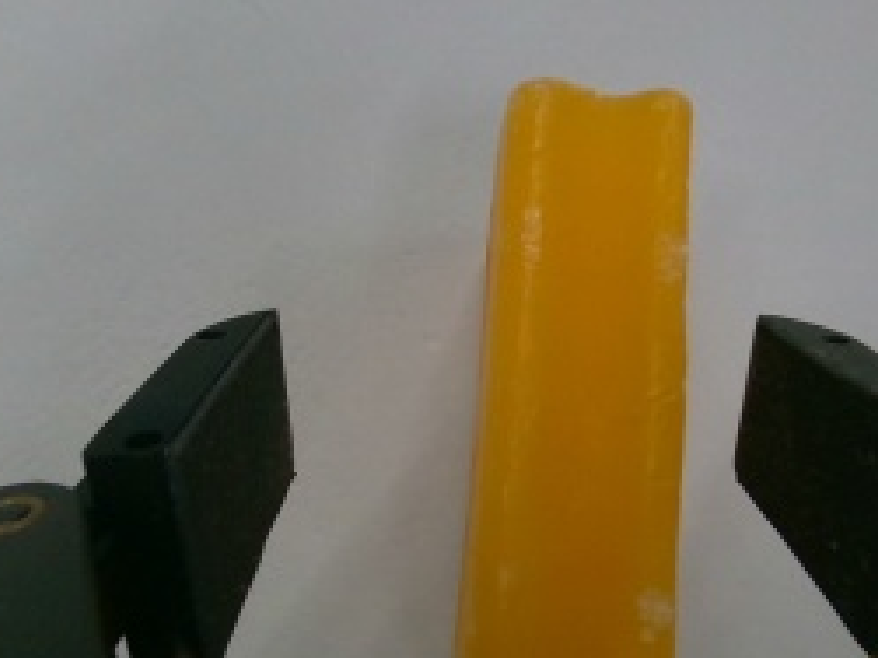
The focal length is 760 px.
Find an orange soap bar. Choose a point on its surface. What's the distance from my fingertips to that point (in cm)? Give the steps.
Where the fingertips would meet: pixel (499, 352), depth ≈ 10.8 cm
Orange soap bar: pixel (564, 635), depth ≈ 10.3 cm
Ahead = object depth − fingertip depth = 10.3 − 10.8 = -0.5 cm
Right of the fingertips ≈ 0.9 cm
Down from the fingertips ≈ 3.9 cm
Distance = √(ahead² + right² + down²) = √((-0.5)² + 0.9² + 3.9²) = 4.0 cm
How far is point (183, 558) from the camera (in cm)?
7.6
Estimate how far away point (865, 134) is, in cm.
19.8
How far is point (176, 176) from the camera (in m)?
0.185
